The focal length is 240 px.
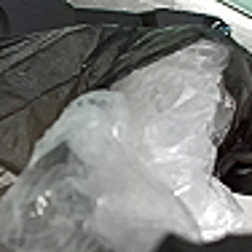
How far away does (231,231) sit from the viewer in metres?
0.157

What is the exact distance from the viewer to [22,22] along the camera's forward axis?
1.341 ft

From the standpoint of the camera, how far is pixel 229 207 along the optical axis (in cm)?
15.2

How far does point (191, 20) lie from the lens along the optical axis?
62.9cm

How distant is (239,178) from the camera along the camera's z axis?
0.237 metres

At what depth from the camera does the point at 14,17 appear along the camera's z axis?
1.317ft
